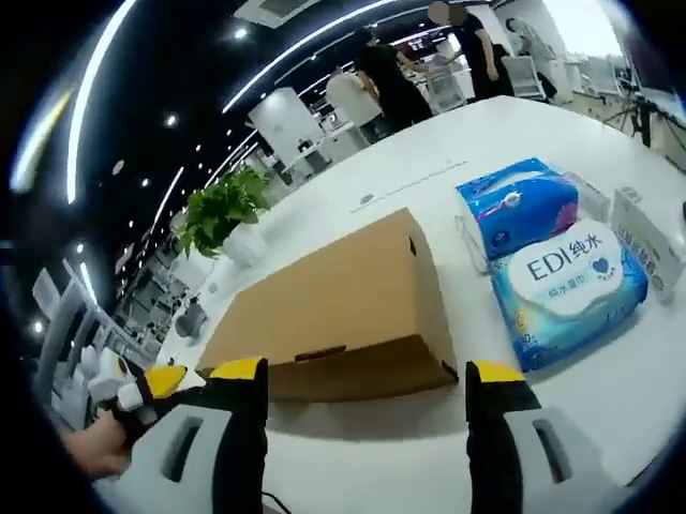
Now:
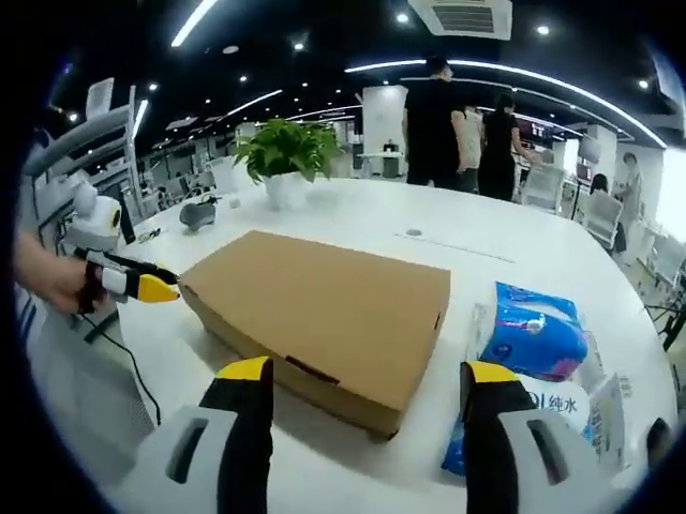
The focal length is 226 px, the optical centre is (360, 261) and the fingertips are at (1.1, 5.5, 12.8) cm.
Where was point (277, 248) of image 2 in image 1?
[263, 291]
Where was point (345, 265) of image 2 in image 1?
[323, 261]
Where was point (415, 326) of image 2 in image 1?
[395, 262]
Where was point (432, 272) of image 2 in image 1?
[392, 217]
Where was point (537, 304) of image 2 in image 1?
[503, 180]
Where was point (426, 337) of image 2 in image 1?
[409, 264]
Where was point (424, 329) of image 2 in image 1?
[404, 258]
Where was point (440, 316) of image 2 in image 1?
[413, 242]
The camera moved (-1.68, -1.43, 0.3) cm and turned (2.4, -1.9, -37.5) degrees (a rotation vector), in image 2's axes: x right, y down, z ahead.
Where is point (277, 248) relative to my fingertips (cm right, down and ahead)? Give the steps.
In image 1: (263, 291)
Lens distortion: too large to triangulate
Depth ≈ 27.0 cm
Right of the camera ≈ -10.5 cm
Down from the camera ≈ -1.6 cm
Offset = (right, down, depth) - fingertips = (-10.5, -1.6, 27.0) - (1.1, 5.5, 12.8) = (-11.6, -7.1, 14.2) cm
Between the fingers? no
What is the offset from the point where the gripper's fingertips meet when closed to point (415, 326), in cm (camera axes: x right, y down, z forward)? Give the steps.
In image 1: (395, 262)
Lens distortion: too large to triangulate
Depth ≈ 15.6 cm
Right of the camera ≈ 4.0 cm
Down from the camera ≈ 4.7 cm
Offset = (right, down, depth) - fingertips = (4.0, 4.7, 15.6) - (1.1, 5.5, 12.8) = (2.9, -0.8, 2.8) cm
Between the fingers? no
